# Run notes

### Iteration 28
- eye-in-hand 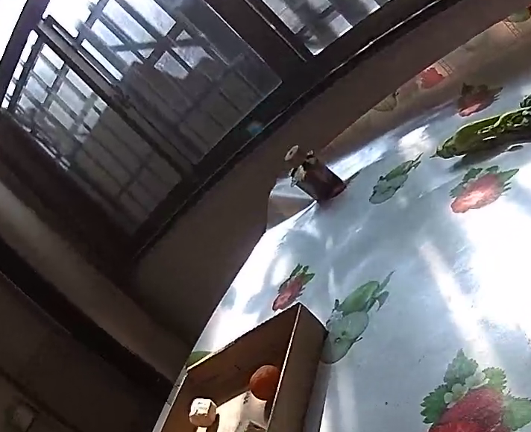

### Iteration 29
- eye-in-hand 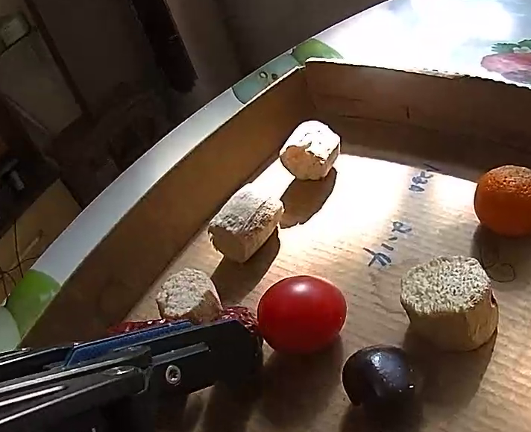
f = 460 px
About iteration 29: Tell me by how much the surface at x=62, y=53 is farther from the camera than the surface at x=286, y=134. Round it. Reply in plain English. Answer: The surface at x=62, y=53 is farther by 1.3 m.
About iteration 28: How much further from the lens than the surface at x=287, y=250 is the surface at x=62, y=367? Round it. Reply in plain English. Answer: It's 1.2 m deeper.
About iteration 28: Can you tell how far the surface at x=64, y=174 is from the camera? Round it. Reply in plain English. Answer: Its depth is about 2.2 m.
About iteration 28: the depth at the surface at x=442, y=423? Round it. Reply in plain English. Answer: Roughly 0.2 m from the viewpoint.
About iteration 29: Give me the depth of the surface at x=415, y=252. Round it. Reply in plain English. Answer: That's 0.2 m.
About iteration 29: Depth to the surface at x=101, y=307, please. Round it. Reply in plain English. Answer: 0.2 m or so.
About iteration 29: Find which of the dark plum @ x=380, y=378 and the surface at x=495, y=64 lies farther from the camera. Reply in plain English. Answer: The surface at x=495, y=64 is further away.
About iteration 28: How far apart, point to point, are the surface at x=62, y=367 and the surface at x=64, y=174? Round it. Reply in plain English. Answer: Approximately 0.9 m.
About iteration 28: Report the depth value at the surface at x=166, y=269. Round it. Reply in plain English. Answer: I'd estimate 2.1 m.
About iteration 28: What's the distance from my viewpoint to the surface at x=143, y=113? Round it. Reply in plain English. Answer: Its depth is about 1.9 m.
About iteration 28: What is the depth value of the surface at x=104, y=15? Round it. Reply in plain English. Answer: That's 1.7 m.
